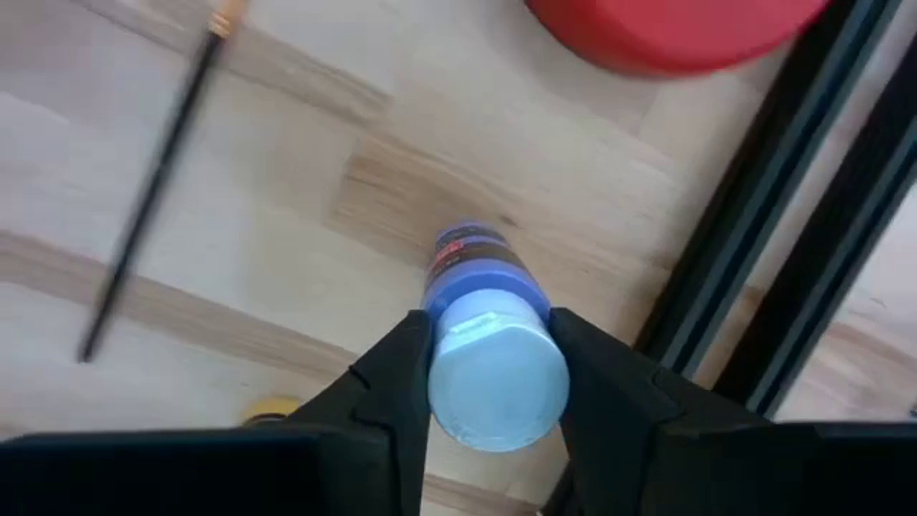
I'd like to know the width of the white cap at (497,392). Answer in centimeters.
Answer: approximately 2.5 cm
